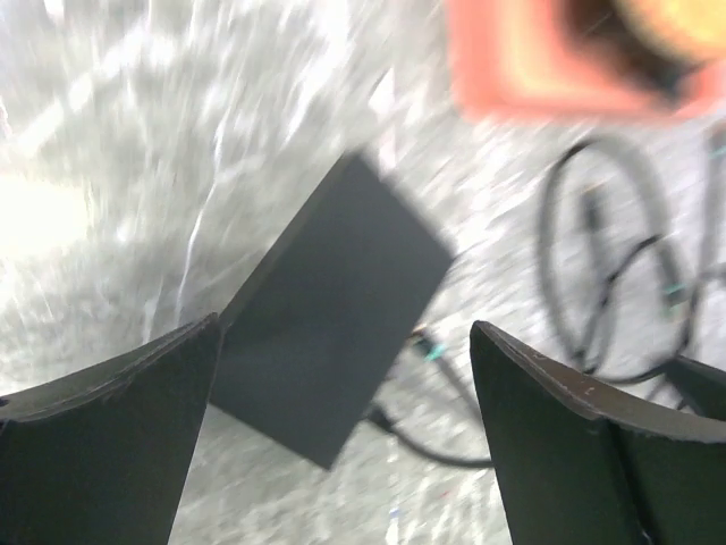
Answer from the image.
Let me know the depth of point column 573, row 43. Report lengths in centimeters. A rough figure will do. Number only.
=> 37
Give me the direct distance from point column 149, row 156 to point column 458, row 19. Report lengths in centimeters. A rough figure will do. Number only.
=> 23
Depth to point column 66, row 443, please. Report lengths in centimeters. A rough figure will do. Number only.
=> 7
